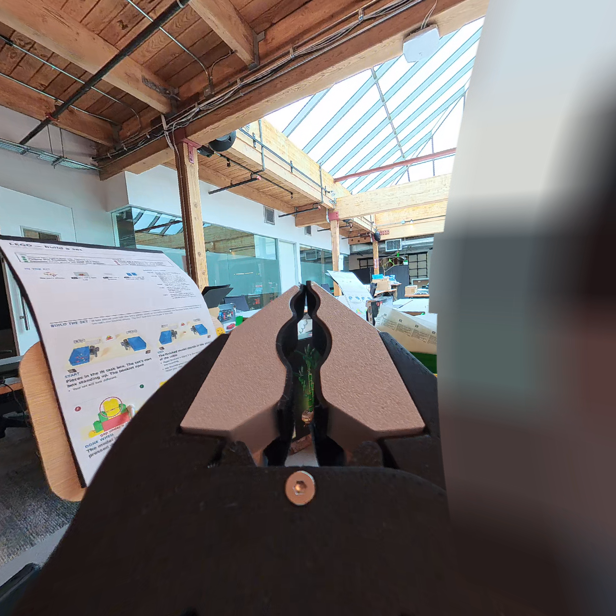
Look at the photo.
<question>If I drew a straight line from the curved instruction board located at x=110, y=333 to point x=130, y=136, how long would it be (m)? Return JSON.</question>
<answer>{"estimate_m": 4.43}</answer>
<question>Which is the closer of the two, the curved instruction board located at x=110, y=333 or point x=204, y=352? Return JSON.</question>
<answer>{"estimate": "point x=204, y=352"}</answer>
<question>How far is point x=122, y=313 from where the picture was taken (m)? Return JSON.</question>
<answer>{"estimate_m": 0.46}</answer>
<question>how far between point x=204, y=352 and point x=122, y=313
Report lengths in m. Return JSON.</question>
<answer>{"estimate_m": 0.48}</answer>
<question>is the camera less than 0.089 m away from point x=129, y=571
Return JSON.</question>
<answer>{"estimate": true}</answer>
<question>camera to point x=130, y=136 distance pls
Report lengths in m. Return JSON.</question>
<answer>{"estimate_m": 3.53}</answer>
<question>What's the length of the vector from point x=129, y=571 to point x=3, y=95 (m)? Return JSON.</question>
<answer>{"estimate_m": 4.71}</answer>
